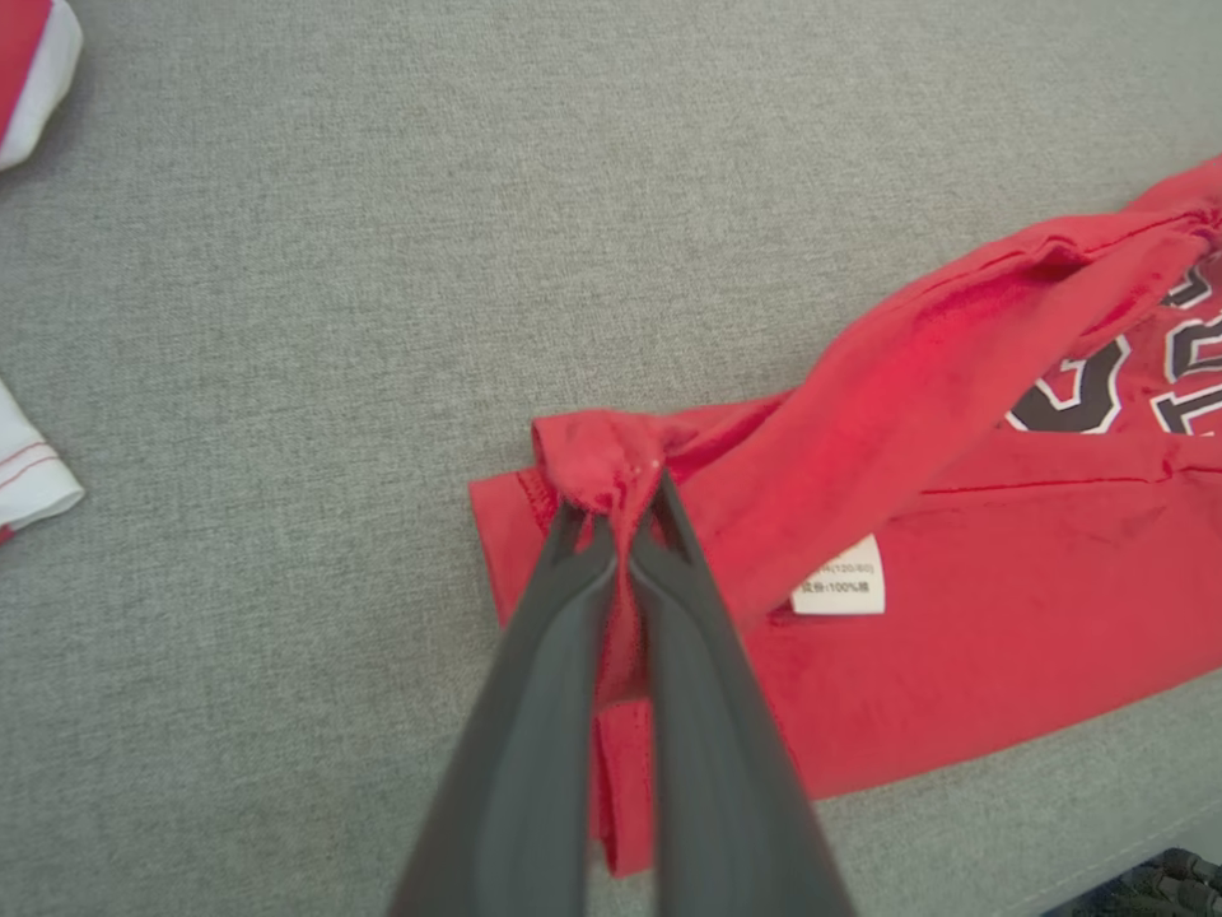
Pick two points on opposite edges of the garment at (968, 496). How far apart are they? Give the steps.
True size ~ 13.7 cm
Endpoints: (891, 298), (1058, 727)
Apparent size = sqrt((1058 - 891)**2 + (727 - 298)**2) = 460 px
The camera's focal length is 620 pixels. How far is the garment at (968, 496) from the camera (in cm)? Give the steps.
Depth = focal length * true size / apparent size = 620 * 13.7 / 460 = 18.5 cm
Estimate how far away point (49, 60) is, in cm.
17.8
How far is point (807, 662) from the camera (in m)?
0.168
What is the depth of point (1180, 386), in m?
0.224
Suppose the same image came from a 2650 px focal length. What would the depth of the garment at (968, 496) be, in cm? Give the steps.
Depth = focal length * true size / apparent size = 2650 * 13.7 / 460 = 78.9 cm
